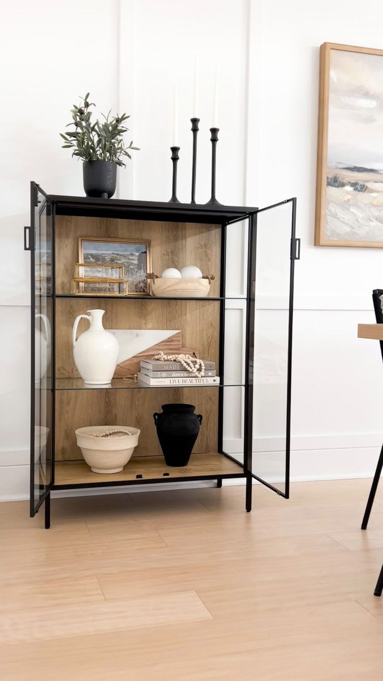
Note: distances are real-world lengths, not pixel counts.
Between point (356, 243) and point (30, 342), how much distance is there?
170 centimetres

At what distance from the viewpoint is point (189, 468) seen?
2.72 metres

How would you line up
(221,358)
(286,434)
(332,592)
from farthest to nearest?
(221,358) → (286,434) → (332,592)

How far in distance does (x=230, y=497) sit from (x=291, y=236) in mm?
1260

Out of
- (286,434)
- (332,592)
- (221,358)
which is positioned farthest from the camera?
(221,358)

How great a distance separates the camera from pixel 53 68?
273cm

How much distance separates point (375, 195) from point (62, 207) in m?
1.63

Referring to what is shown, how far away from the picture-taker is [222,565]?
211 cm

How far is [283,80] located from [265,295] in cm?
118

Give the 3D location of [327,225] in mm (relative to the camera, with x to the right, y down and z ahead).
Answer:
(687, -584, 3115)

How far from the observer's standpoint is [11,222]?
271 centimetres

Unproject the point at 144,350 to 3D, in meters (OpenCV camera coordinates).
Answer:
(-0.22, 0.05, 2.89)

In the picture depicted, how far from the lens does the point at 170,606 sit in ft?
5.93

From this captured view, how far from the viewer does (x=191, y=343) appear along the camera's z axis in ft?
9.76

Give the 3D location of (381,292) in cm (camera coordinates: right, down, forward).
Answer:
(72, -18, 233)

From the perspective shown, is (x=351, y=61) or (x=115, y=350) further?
(x=351, y=61)

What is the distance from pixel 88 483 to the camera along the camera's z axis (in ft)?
8.13

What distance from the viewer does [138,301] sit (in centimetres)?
288

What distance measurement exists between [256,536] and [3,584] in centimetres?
96

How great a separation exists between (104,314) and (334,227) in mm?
1255

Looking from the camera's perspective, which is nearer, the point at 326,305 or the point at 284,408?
the point at 284,408

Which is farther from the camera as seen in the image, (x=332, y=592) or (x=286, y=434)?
(x=286, y=434)

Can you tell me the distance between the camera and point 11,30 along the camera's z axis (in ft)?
8.75
